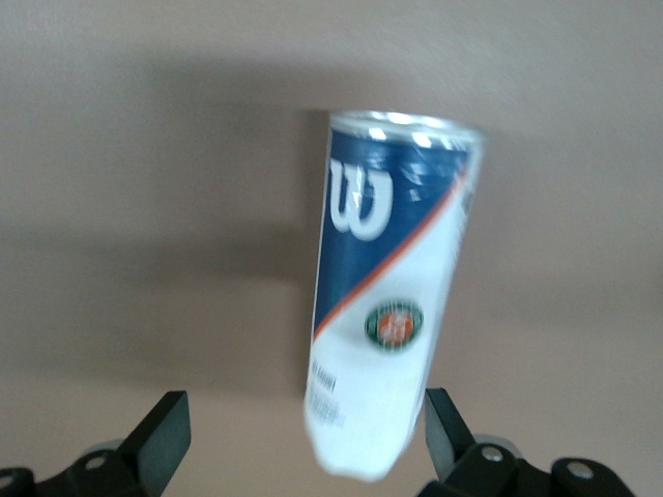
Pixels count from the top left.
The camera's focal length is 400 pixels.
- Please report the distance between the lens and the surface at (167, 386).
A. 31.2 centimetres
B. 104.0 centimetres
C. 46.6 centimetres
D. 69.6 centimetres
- A
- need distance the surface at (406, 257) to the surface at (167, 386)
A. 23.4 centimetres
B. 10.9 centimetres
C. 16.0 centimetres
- A
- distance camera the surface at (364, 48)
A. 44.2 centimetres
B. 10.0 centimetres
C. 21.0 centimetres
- C
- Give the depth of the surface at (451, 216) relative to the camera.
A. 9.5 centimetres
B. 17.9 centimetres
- B
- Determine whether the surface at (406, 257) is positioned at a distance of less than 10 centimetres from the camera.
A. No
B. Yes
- A
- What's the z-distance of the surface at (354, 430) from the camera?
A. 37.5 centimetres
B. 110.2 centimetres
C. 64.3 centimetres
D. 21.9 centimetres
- D
